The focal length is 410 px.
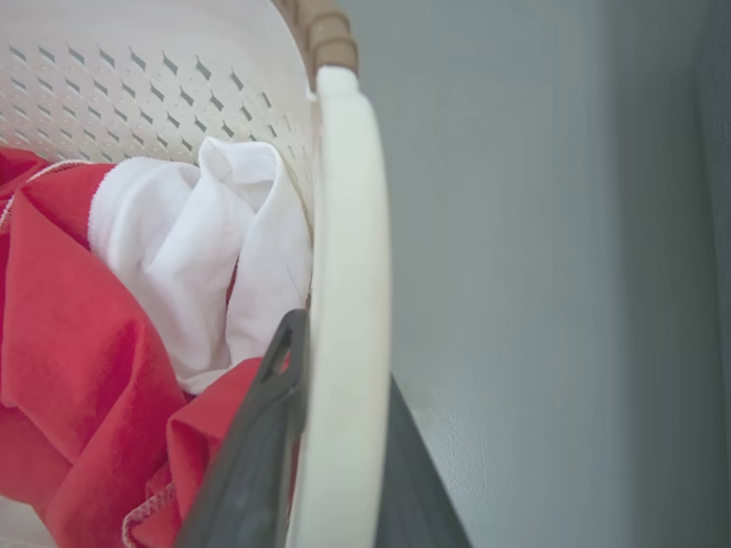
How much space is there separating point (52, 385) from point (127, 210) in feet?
0.216

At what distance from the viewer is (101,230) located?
0.150 m

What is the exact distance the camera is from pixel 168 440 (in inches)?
4.56

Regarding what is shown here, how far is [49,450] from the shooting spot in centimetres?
13.9

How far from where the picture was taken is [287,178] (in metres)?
0.150

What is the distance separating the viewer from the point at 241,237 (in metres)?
0.150

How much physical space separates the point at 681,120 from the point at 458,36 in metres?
0.120

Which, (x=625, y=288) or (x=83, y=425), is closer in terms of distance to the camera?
(x=83, y=425)

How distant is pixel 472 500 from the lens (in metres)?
0.172

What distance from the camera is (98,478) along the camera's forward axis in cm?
11.8

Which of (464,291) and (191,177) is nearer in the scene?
(191,177)

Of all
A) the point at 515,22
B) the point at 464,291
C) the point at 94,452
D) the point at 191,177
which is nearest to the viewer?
the point at 94,452

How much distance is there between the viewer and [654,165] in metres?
0.210

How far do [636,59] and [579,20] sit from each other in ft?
0.120

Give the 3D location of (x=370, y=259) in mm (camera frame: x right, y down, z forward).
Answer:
(1, -2, 62)

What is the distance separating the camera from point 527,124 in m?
0.221

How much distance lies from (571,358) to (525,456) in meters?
0.048

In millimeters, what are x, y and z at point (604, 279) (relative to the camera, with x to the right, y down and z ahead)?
(109, 3, 196)

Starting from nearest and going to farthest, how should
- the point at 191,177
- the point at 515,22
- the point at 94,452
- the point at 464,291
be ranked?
1. the point at 94,452
2. the point at 191,177
3. the point at 464,291
4. the point at 515,22

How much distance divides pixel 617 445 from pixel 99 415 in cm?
20.2

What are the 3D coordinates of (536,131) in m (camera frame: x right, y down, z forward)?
(0.085, -0.071, 0.220)

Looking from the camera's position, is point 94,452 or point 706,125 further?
point 706,125

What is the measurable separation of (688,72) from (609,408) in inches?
6.97
